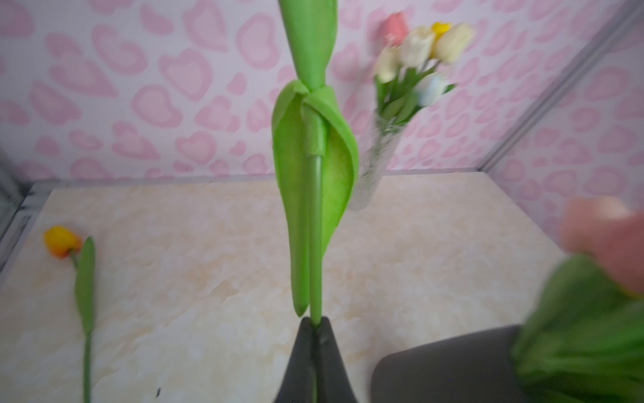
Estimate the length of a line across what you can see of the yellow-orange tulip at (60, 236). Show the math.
Real size: about 4.1 cm
Opposite edges: (55, 226), (69, 254)
Apparent size = sqrt((69 - 55)^2 + (254 - 226)^2) = 31 px
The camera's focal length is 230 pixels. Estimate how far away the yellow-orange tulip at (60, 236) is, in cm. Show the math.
Distance = focal length * real size / apparent size = 230 * 4.1 / 31 = 30.4 cm
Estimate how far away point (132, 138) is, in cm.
39.9
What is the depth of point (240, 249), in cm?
39.4
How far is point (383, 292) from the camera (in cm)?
40.5
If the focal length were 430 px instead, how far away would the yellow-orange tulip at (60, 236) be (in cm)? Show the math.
Distance = focal length * real size / apparent size = 430 * 4.1 / 31 = 56.9 cm
